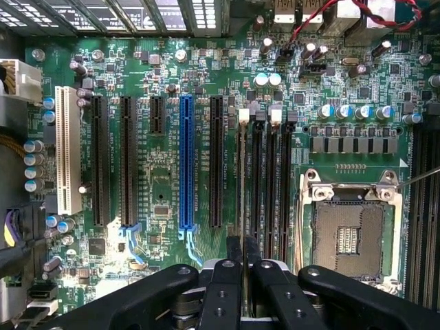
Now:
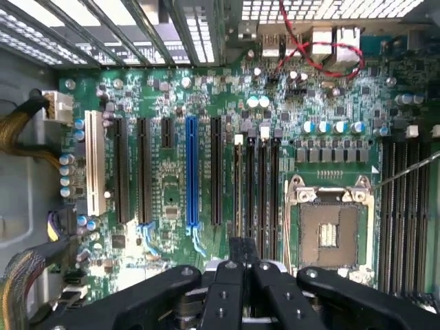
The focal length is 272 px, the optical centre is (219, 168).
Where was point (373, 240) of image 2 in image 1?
[400, 247]
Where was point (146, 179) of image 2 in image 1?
[130, 171]
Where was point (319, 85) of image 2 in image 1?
[340, 62]
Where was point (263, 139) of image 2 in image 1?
[274, 124]
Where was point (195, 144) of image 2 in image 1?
[191, 128]
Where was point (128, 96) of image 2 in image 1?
[110, 71]
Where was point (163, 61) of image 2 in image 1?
[153, 28]
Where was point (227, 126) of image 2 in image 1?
[230, 109]
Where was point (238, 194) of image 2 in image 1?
[242, 191]
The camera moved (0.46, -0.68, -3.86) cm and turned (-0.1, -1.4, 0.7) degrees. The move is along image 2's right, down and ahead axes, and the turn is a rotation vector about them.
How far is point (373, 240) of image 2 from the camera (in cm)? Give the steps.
Same point in image 1: (400, 247)
Lens distortion: small
Without the rotation = (400, 247) rotated by (0.1, 1.4, -0.7) degrees = (411, 246)
Shift in x = 411 - 373 = 38 px
Pixels from centre = 411 - 219 = 192 px
Depth = (focal length * move right - pixels from centre * move ahead) / shift = (272 * 0.46 - 192 * (-3.86)) / 38 = (125.12 - (-741.12)) / 38 = 866.24 / 38 = 22.8 cm
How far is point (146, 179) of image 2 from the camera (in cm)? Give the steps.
Same point in image 1: (130, 171)
Lens distortion: small
Without the rotation = (130, 171) rotated by (0.1, 1.4, -0.7) degrees = (137, 172)
Shift in x = 137 - 146 = -9 px, too small to triangulate
Estimated depth ~ 22.5 cm
